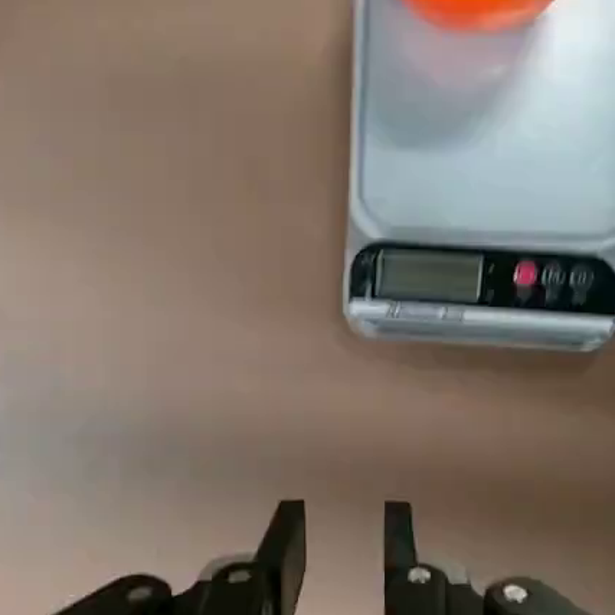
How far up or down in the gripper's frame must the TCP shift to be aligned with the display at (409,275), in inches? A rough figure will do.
You'd move 3 inches up.
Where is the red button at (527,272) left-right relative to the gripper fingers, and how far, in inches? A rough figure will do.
Just about 3 inches right.
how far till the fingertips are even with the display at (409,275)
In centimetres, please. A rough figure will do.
Something like 15 centimetres.
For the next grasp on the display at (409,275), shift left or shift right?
That's right.
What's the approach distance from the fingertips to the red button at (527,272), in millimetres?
Close to 147 millimetres.
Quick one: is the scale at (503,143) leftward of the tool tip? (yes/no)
No.
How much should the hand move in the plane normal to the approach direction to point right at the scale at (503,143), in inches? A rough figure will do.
Shift 3 inches right and 5 inches up.
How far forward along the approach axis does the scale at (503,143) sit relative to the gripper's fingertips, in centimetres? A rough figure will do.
Something like 13 centimetres.
